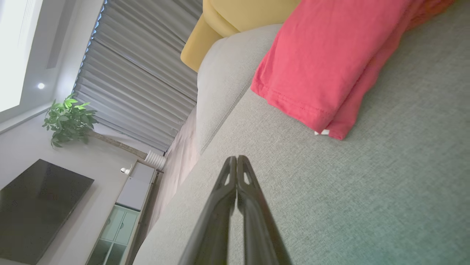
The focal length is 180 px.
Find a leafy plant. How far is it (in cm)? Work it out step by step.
Position in the image: (71, 120)
Edge pixels: (66, 98), (72, 140)
Span in the image = sqrt((72 - 66)**2 + (140 - 98)**2) = 42 px
Real span ~ 66.5 cm
Depth = focal length * real span / span in the image = 180 * 66.5 / 42 = 285.0 cm
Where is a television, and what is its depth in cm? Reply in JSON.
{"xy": [43, 194], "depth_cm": 200.9}
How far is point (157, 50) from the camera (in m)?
3.159
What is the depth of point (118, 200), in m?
2.255
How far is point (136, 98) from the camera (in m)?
3.526
